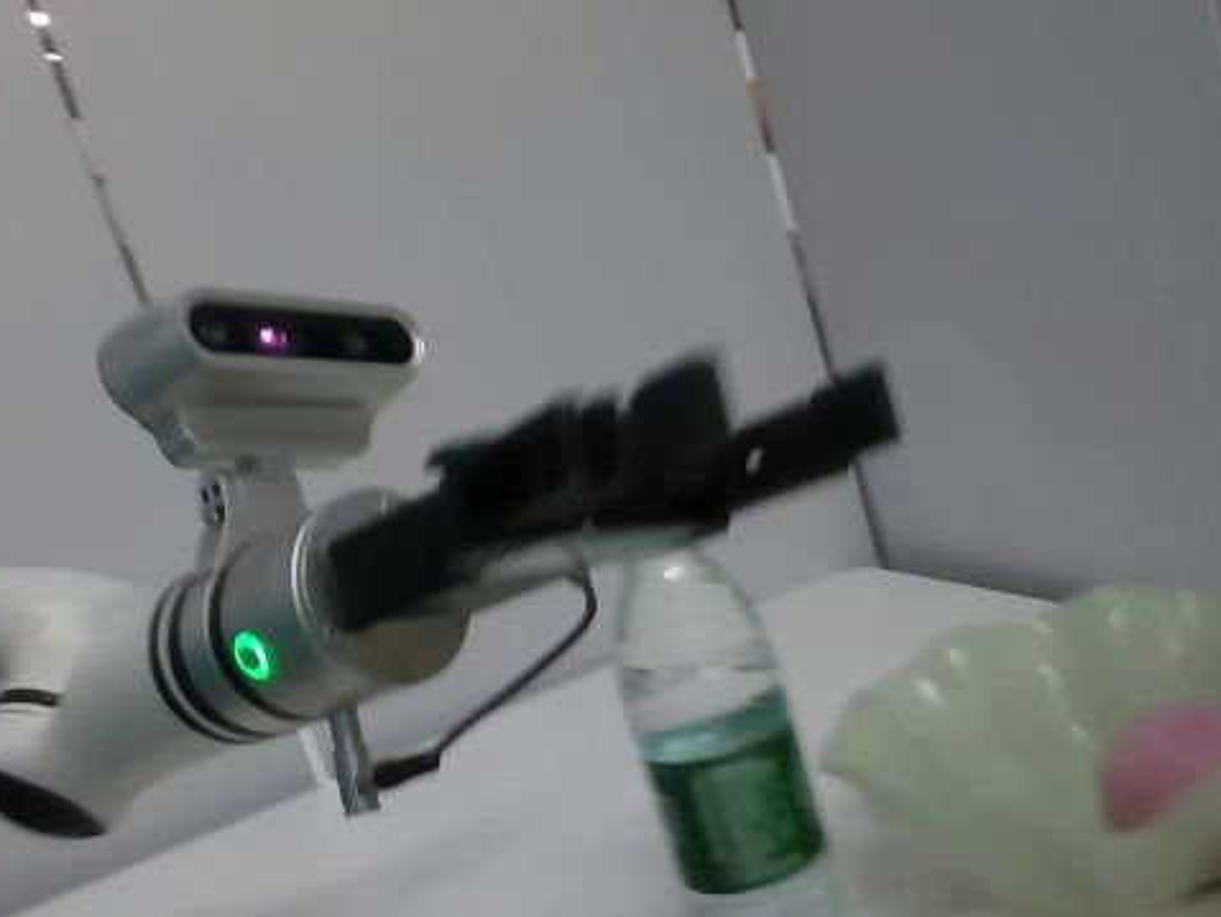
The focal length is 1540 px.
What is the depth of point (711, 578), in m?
0.562
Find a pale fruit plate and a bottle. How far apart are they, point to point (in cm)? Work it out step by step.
Pale fruit plate: pixel (1120, 754), depth ~ 54.3 cm
Bottle: pixel (701, 680), depth ~ 55.3 cm
Gap across the image ~ 14.8 cm
Depth gap = 55.3 - 54.3 = 1.0 cm
Straight-line distance = sqrt(gap across the image**2 + depth gap**2) = sqrt(14.8**2 + 1.0**2) = 14.8 cm
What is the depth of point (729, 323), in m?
0.998
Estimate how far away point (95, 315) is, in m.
0.859
